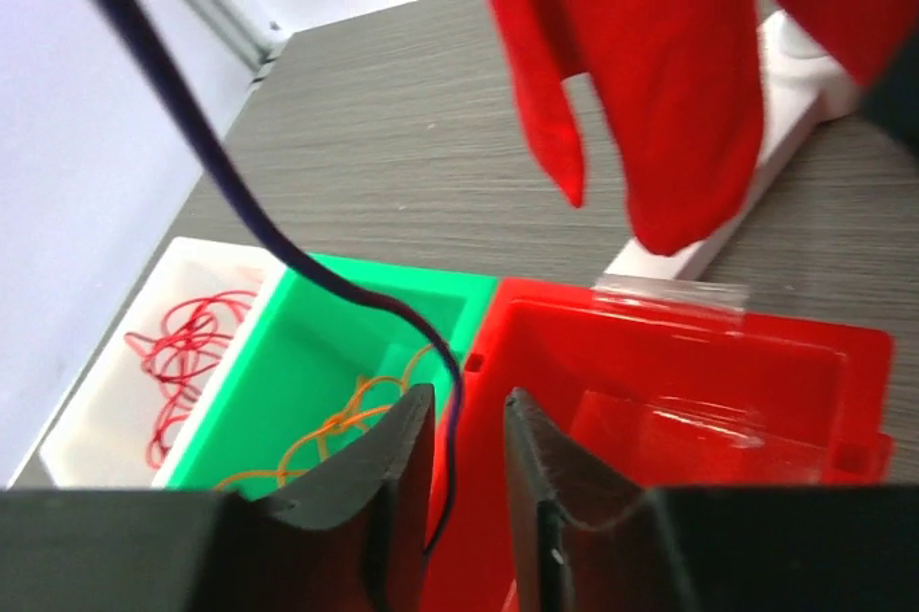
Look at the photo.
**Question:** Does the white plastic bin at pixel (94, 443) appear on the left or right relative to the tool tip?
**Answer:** Easy: left.

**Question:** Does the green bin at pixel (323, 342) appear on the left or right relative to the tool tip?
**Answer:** Easy: left.

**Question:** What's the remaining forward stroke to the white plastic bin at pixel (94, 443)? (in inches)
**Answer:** Around 3.0 in to go.

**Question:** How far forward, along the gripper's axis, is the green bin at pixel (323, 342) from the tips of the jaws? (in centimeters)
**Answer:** 9.9 cm or so.

